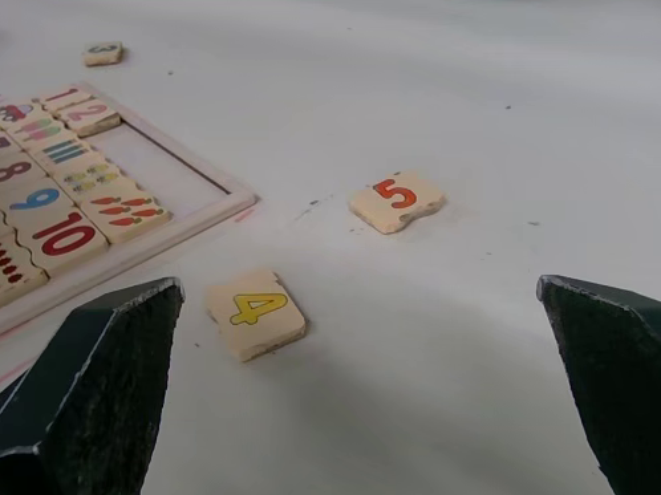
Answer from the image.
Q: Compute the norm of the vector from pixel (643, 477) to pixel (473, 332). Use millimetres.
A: ~98mm
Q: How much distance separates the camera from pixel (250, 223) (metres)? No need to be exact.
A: ~0.22m
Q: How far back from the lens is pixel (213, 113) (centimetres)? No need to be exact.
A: ~31cm
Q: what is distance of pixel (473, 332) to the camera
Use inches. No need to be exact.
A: ~7in
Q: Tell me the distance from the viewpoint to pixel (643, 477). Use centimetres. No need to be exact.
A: ~7cm
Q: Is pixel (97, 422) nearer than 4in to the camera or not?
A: Yes
